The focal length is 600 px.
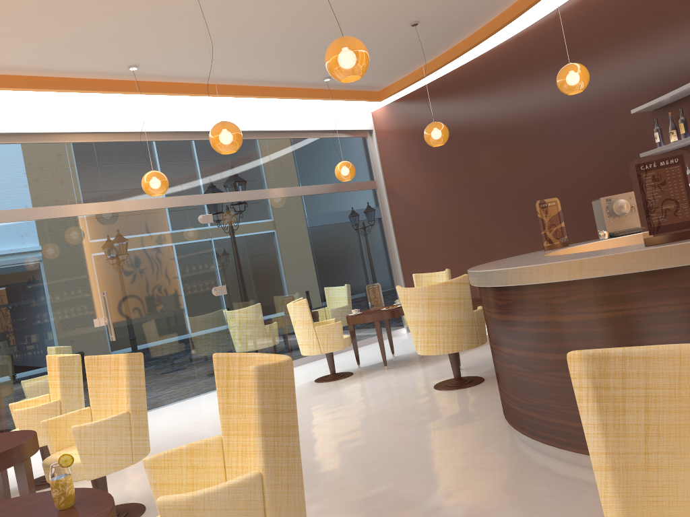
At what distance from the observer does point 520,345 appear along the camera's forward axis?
11.2 feet

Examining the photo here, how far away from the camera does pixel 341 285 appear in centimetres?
941

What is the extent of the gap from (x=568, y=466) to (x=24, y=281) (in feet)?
19.7

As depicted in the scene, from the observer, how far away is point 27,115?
6877 millimetres

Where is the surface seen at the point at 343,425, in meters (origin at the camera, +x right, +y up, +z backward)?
(-0.01, -1.38, -4.92)

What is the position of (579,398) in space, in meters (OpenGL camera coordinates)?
(0.47, -0.28, -1.20)

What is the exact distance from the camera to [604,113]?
6.64 meters

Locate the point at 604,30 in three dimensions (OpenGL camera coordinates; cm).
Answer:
(280, 246, -643)

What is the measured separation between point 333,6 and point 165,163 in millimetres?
3109

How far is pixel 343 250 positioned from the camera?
9530 mm

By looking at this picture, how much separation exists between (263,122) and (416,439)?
19.5 ft

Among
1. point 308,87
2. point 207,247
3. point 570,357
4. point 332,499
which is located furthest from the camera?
point 308,87

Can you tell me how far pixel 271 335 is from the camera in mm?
8529

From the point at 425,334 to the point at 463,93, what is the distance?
4.51 m

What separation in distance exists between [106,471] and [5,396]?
3745 millimetres

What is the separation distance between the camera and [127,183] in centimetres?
757

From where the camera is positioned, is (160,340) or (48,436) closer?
(48,436)

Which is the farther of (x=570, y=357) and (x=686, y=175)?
(x=686, y=175)

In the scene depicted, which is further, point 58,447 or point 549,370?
point 58,447

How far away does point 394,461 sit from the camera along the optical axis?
12.5ft

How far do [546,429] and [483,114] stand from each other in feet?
19.3

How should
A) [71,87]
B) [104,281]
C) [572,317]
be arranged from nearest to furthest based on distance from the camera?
1. [572,317]
2. [71,87]
3. [104,281]

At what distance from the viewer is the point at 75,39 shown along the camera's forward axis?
5891mm
